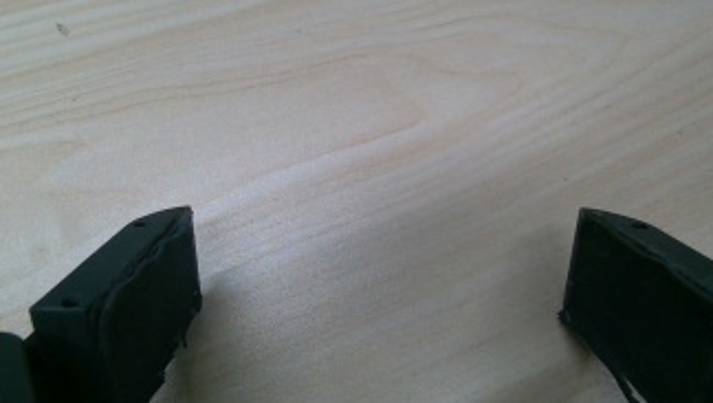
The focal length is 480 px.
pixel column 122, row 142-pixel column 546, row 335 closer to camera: pixel column 546, row 335
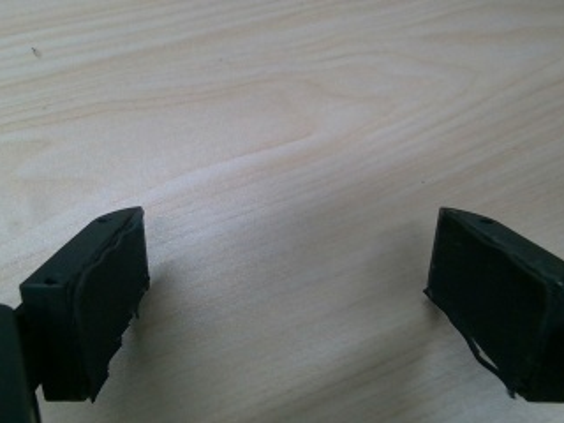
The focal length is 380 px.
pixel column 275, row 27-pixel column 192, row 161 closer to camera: pixel column 192, row 161
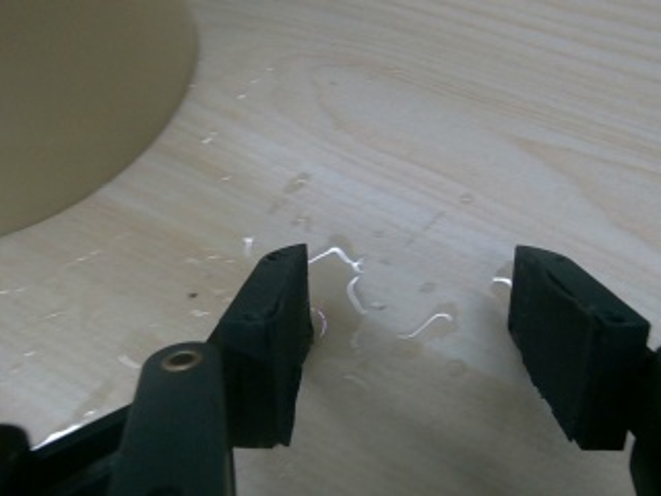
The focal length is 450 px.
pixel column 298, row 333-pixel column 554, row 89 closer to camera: pixel column 298, row 333
